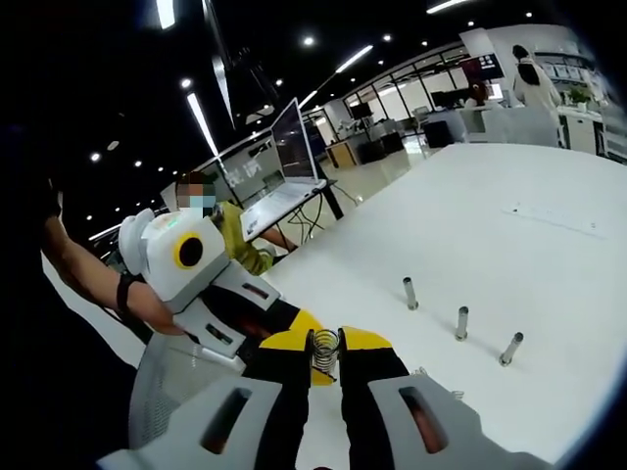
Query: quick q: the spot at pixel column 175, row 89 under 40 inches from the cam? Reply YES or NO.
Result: NO
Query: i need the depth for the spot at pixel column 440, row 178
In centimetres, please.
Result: around 59.6 centimetres
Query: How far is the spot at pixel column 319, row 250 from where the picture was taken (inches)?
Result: around 22.1 inches
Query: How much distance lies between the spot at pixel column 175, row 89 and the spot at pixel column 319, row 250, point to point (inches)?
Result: around 145.2 inches
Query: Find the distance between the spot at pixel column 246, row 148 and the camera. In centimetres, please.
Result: around 522.6 centimetres
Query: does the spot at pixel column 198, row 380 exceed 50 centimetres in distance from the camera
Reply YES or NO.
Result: NO
